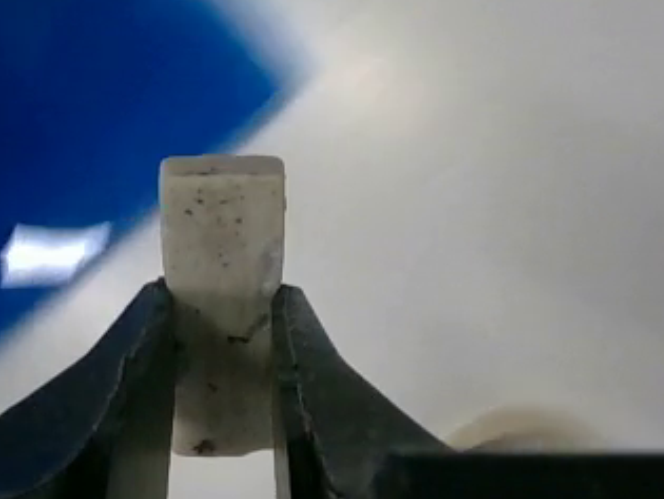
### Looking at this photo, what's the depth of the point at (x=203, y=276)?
Approx. 0.129 m

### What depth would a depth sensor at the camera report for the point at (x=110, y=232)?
Approx. 0.313 m

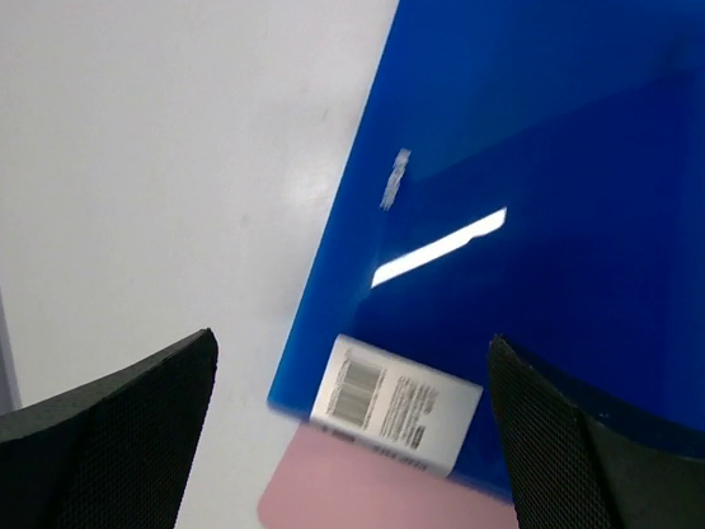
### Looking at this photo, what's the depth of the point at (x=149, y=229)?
Approx. 0.260 m

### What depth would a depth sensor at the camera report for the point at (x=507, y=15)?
Approx. 0.214 m

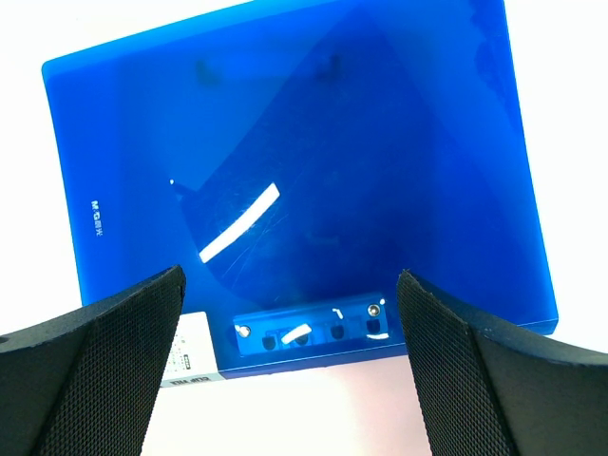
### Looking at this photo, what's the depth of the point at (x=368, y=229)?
Approx. 0.242 m

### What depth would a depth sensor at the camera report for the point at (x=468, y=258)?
Approx. 0.236 m

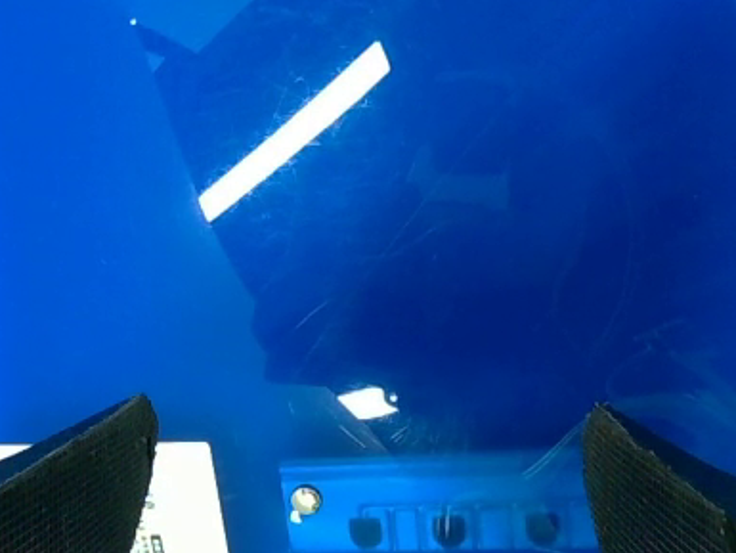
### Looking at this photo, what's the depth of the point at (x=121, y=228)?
Approx. 0.192 m

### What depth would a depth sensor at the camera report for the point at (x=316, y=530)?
Approx. 0.199 m

